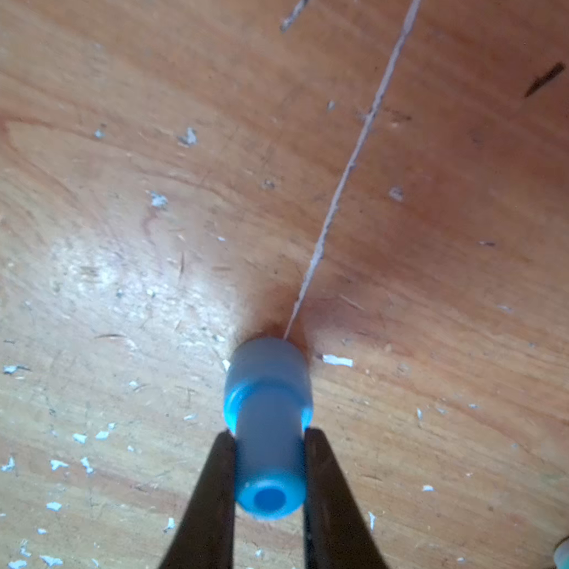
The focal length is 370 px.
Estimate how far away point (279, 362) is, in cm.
10.6
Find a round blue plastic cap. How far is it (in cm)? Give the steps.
Location: (269, 383)
Edges: (229, 428), (305, 428)
Size in pixels = 305 - 229 = 76 px
Real size ≈ 1.9 cm
Depth = focal length × real size / size in pixels = 370 × 1.9 / 76 = 9.2 cm
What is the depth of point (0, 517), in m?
0.148
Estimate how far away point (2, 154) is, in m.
0.094
